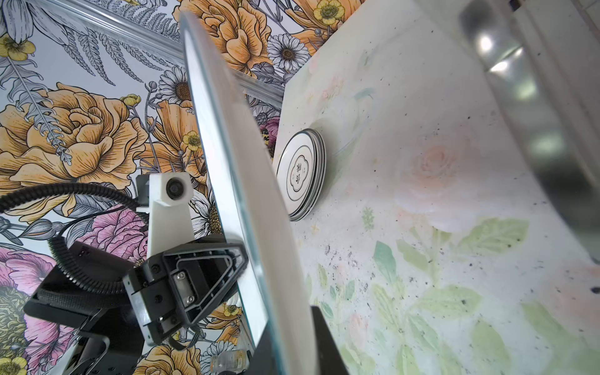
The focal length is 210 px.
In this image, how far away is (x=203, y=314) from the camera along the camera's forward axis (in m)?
0.183

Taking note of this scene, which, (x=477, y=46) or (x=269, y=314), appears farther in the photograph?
(x=477, y=46)

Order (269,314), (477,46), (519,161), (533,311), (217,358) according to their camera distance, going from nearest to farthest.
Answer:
(269,314) → (533,311) → (519,161) → (477,46) → (217,358)

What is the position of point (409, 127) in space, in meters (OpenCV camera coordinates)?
(0.154, -0.088, 0.279)

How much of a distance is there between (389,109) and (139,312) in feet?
1.220

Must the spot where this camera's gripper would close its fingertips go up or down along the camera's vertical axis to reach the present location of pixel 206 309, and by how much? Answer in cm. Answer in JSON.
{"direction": "down", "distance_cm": 3.9}

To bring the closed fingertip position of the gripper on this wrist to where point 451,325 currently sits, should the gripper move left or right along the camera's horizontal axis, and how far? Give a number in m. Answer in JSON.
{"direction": "right", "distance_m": 0.155}

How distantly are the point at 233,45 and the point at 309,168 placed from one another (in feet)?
1.444

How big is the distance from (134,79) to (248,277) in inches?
27.69

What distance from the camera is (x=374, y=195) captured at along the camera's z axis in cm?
31.2

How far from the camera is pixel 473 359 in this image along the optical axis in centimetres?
18.6

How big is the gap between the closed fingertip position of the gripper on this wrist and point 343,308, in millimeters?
272

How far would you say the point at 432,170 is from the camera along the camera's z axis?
24.4 cm

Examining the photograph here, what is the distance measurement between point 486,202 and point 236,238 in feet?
0.766

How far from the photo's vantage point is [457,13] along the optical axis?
24.9 cm

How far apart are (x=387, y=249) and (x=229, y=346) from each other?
0.707 m

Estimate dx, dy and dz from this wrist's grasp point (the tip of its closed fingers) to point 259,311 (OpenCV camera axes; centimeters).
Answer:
(-3.1, 4.6, 9.9)

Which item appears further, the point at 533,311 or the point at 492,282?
the point at 492,282

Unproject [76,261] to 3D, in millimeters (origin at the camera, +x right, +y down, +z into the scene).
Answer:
(-209, 56, 201)

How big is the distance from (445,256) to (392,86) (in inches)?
9.31

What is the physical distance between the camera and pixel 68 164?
53.8 centimetres

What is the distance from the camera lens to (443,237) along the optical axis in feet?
0.731

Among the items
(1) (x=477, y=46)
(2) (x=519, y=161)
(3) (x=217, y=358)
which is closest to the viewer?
(2) (x=519, y=161)

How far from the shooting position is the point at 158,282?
0.184 m

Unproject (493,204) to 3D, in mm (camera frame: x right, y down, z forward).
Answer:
(182, 4, 191)

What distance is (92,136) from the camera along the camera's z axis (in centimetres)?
55.9

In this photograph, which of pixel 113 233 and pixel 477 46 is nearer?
pixel 477 46
